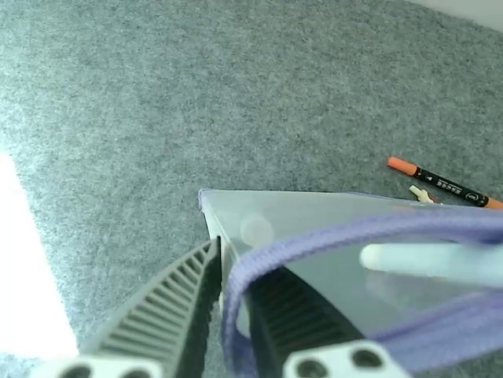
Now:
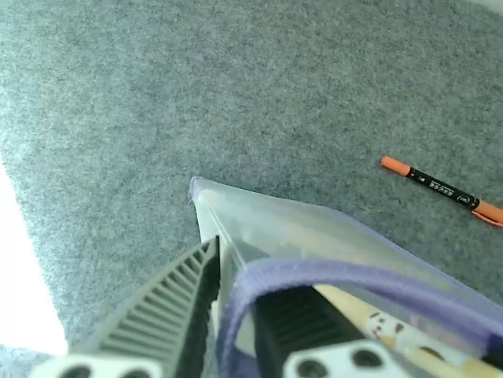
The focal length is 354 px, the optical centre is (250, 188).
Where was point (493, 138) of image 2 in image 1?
[492, 138]
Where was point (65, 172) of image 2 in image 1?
[78, 181]
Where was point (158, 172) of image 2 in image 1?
[168, 179]
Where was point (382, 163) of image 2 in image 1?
[388, 163]
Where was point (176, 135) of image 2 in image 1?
[184, 144]
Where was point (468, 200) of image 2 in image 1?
[476, 198]
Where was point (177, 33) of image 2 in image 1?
[182, 52]
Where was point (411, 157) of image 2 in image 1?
[413, 158]
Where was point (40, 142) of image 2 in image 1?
[53, 153]
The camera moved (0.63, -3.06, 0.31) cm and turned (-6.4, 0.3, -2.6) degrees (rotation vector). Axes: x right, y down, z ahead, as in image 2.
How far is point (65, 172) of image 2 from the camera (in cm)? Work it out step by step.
Match in image 1: (78, 181)
Lens distortion: small
With the camera's turn undone = (78, 181) rotated by (6.4, -0.3, 2.6) degrees = (75, 133)
Disparity in y = 133 - 172 = -39 px
Pixels from centre = 133 - 188 = -55 px
Depth = (focal length × move down - pixels from centre × move ahead) / disparity = (354 × (-3.06) - (-55) × 0.31) / (-39) = (-1083.24 - (-17.05)) / (-39) = -1066.19 / (-39) = 27.3 cm
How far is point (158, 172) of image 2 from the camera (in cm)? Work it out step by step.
Match in image 1: (168, 179)
Lens distortion: small
With the camera's turn undone = (168, 179) rotated by (6.4, -0.3, 2.6) degrees = (167, 135)
Disparity in y = 135 - 172 = -37 px
Pixels from centre = 135 - 188 = -53 px
Depth = (focal length × move down - pixels from centre × move ahead) / disparity = (354 × (-3.06) - (-53) × 0.31) / (-37) = (-1083.24 - (-16.43)) / (-37) = -1066.81 / (-37) = 28.8 cm
